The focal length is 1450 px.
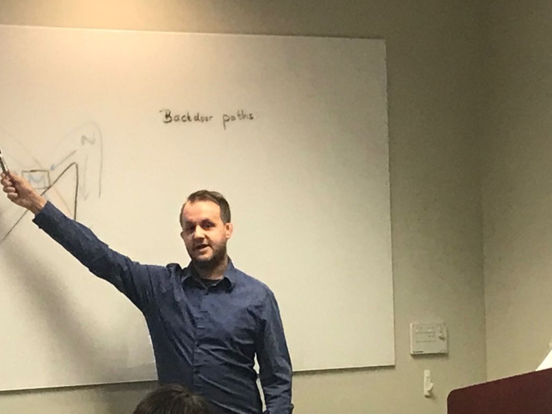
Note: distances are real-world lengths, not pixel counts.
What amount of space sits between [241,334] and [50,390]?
0.72 meters

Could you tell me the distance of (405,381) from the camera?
19.6 feet

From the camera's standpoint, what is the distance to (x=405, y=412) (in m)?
5.96

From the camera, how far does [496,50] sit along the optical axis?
619cm

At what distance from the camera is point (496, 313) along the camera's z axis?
20.3 ft

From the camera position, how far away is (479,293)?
6.22 metres

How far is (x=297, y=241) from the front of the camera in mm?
5671

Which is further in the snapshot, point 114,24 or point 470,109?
point 470,109

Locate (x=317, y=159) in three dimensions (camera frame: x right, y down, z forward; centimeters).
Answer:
(16, -19, 573)

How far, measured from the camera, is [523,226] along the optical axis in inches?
239

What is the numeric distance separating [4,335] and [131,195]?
70 cm

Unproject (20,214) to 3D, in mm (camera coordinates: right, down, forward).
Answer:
(-892, 26, 5013)

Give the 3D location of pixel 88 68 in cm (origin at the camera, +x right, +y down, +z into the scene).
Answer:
(-68, -50, 519)

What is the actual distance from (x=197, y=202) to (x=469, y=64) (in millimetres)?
1725

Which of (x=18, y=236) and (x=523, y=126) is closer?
(x=18, y=236)

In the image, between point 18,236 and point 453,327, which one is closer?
point 18,236

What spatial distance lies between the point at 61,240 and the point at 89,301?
1.24 feet

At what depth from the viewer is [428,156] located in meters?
6.08

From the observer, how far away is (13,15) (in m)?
5.04

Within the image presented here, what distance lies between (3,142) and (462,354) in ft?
7.38

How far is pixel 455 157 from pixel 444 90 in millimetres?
290
